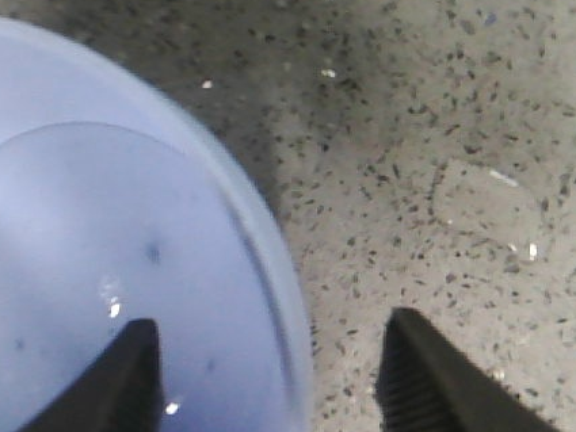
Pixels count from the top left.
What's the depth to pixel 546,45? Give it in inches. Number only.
6
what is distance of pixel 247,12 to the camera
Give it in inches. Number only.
7
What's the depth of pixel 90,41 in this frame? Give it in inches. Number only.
8
